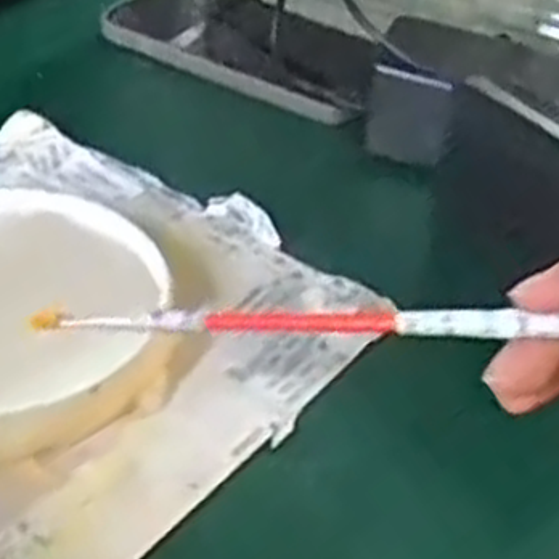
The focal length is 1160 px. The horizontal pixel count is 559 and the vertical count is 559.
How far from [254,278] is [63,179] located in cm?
10.0

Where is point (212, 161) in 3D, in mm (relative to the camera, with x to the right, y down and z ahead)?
(-33, -60, 585)

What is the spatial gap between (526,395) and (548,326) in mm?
23

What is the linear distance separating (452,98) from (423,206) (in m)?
0.053

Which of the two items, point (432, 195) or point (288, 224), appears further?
point (288, 224)

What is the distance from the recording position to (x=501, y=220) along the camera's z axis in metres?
0.456

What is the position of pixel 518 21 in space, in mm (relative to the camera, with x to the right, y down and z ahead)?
(116, -125, 549)

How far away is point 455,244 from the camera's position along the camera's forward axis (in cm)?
48.1

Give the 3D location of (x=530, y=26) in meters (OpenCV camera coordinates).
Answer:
(0.122, -0.122, 0.547)

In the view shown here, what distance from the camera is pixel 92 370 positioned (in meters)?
0.399

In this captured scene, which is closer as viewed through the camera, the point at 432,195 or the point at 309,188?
the point at 432,195

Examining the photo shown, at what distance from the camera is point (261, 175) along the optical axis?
1.852 ft

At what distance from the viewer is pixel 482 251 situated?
0.471m

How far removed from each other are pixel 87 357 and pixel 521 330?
0.543 feet

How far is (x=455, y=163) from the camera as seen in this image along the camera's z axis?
469 mm

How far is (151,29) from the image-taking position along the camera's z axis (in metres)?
0.589

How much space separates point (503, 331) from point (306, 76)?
27.0 centimetres

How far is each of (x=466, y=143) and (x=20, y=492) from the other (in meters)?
0.215

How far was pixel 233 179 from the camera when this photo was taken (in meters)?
0.575

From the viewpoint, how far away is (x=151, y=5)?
0.602m
